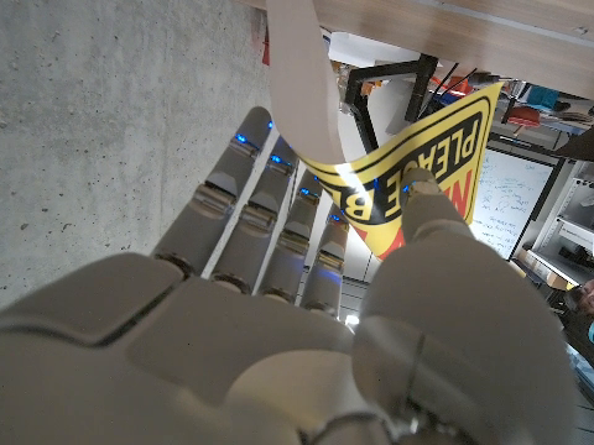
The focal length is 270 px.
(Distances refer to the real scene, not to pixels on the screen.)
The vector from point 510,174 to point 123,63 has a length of 2.52 meters.
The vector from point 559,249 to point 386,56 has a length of 2.36 meters.
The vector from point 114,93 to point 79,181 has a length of 0.14 meters.
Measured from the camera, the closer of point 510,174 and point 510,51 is point 510,51.
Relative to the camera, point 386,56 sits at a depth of 0.94 meters.
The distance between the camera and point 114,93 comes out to 0.47 meters.
